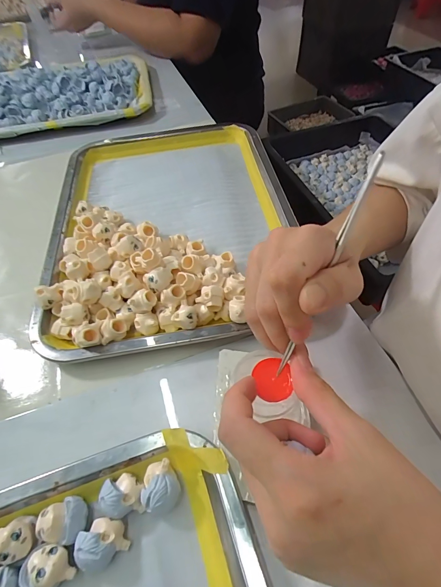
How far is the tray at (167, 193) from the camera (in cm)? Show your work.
Edge pixels: (52, 224), (296, 223)
Real size ≈ 28.2 cm
Apparent size = √((296 − 52)² + (224 − 223)²) = 244 px
Focal length ≈ 310 px
Depth = focal length × real size / apparent size = 310 × 28.2 / 244 = 35.8 cm
